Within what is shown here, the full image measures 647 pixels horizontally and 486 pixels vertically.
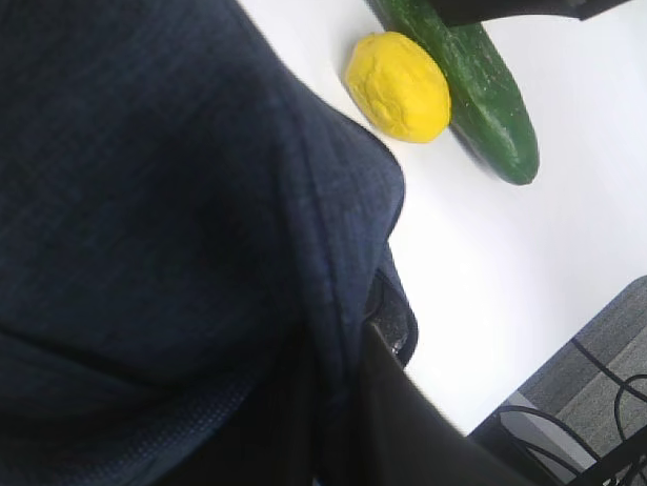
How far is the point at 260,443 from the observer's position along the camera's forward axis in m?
0.074

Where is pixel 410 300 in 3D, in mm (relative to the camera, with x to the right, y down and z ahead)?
(56, 37, 333)

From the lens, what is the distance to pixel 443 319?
1.126 ft

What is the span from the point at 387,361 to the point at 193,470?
43 millimetres

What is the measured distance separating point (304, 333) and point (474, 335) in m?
0.265

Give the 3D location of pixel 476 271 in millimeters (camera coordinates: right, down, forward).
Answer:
(103, 19, 350)

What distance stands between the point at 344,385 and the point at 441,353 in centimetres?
26.1

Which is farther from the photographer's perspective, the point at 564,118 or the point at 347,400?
the point at 564,118

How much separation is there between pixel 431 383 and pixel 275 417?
282 mm

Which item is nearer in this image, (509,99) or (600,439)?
(509,99)

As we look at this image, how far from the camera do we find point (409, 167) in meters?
0.325

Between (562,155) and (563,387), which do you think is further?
(563,387)

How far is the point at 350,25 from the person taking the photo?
0.302 meters

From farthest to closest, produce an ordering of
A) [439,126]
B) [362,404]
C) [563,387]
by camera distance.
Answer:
[563,387], [439,126], [362,404]

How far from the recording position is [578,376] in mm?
1355

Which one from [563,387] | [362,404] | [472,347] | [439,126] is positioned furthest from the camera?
[563,387]

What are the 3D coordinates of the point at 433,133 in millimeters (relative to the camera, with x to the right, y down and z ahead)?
(62, -62, 291)

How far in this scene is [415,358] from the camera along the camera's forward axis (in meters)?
0.338

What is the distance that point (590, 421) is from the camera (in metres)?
1.381

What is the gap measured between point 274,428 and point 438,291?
275mm

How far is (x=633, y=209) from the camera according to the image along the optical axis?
396mm

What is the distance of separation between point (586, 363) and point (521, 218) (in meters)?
1.186

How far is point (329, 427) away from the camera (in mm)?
97
